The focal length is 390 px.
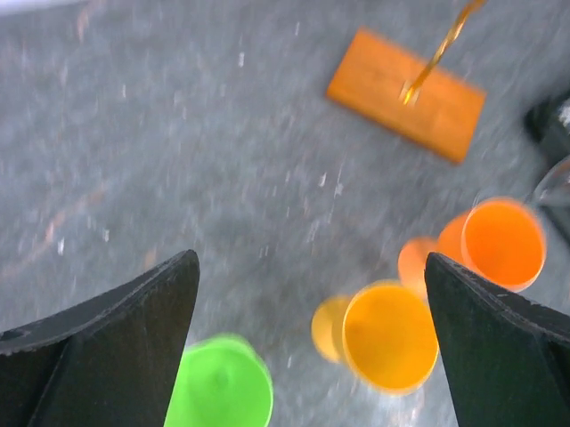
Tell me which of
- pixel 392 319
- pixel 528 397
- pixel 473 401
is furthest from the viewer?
pixel 392 319

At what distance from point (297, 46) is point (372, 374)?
1.462ft

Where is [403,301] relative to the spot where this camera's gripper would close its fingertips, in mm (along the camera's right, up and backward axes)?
(91, -56, -174)

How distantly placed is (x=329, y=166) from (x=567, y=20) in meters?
0.528

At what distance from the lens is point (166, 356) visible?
0.389 feet

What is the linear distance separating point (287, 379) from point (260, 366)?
17.0 centimetres

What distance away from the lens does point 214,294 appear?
0.454 metres

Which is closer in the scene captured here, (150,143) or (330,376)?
(330,376)

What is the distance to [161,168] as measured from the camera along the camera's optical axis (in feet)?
1.592

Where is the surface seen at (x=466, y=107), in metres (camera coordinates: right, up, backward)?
(0.261, 0.153, -0.531)

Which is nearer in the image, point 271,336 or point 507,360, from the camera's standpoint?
point 507,360

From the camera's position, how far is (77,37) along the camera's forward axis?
20.38 inches

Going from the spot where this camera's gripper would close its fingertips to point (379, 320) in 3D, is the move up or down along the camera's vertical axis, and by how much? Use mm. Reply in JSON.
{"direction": "down", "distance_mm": 80}

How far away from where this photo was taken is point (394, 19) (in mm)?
582

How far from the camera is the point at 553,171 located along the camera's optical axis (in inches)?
20.61

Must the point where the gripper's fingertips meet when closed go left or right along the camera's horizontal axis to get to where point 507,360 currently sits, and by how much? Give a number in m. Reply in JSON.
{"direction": "right", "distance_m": 0.039}

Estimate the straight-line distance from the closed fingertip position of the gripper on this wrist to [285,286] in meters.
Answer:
0.323

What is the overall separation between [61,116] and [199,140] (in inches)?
6.53

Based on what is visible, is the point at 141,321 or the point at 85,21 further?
the point at 85,21

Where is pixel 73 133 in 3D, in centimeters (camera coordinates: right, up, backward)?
(-25.4, 9.6, -48.5)

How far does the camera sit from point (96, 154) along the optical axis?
0.482 m

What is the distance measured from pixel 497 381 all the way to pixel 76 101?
541 mm

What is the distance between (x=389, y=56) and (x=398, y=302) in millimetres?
372

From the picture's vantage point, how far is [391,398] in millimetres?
443

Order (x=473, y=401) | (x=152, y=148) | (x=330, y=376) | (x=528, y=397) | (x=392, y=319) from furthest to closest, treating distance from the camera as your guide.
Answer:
1. (x=152, y=148)
2. (x=330, y=376)
3. (x=392, y=319)
4. (x=473, y=401)
5. (x=528, y=397)

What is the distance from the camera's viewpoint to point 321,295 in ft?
1.528

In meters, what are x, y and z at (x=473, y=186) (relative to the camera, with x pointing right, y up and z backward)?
(0.268, 0.039, -0.525)
